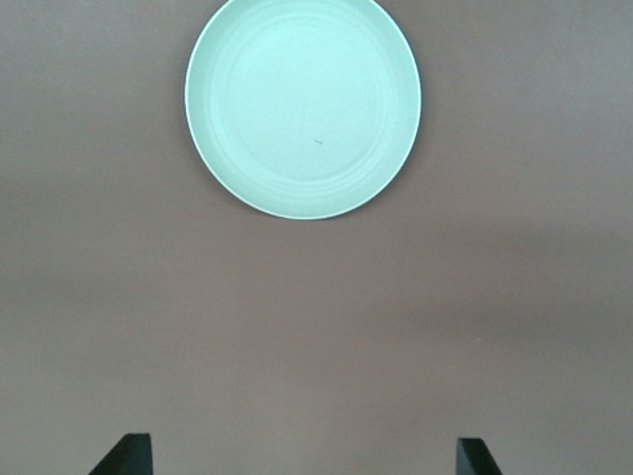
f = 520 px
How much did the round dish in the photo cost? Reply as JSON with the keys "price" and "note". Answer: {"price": null, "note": "The photo doesn't show what it cost, so I can't tell."}
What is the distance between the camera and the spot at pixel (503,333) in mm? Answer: 585 mm
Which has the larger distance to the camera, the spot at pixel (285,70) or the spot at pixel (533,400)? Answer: The spot at pixel (533,400)
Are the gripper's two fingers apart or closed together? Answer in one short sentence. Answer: The two fingers are apart.
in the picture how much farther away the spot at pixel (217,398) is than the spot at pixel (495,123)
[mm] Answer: 89 mm
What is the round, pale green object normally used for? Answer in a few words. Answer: Serving or holding food.
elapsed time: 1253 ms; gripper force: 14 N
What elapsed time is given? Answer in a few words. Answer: 1253 ms
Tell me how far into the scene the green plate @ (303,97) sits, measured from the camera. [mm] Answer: 521 mm
